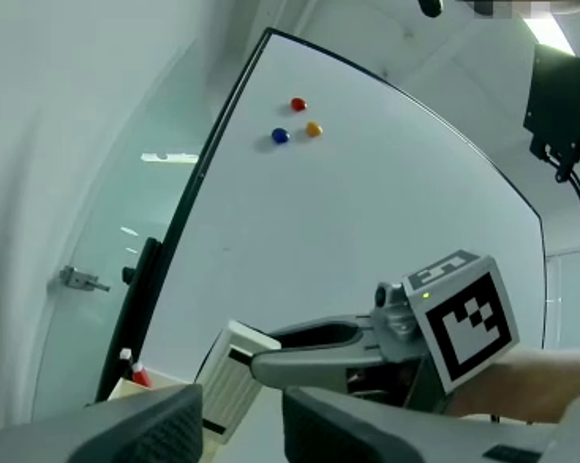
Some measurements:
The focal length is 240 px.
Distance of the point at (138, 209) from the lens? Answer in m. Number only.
0.918
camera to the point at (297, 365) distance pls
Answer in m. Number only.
0.149
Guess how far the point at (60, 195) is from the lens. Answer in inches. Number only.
21.4
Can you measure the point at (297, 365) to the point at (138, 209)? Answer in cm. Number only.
103.6
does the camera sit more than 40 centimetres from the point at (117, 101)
yes
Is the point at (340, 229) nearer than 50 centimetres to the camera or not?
yes
